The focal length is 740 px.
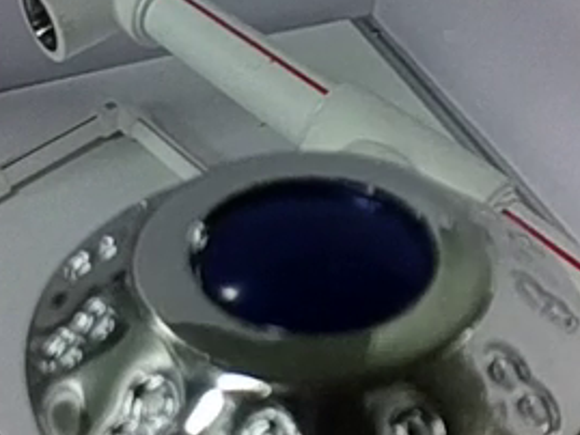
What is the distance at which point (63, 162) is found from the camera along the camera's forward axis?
747 millimetres

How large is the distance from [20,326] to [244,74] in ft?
1.48

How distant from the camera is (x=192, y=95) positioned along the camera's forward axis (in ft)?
2.75

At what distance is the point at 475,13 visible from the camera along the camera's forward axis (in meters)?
0.81

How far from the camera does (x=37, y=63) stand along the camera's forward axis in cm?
83.4

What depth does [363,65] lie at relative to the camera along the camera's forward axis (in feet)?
3.00

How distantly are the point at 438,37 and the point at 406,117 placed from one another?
70.9 centimetres

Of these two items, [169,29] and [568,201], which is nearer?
[169,29]

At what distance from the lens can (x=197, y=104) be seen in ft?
2.72

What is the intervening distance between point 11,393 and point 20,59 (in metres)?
0.42

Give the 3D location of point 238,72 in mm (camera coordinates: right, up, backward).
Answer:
(-18, 49, -249)

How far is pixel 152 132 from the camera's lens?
764 mm

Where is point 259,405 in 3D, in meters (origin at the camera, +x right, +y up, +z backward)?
(-0.002, -0.013, -0.052)

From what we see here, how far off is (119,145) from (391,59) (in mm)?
372

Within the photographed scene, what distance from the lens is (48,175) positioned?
2.406ft
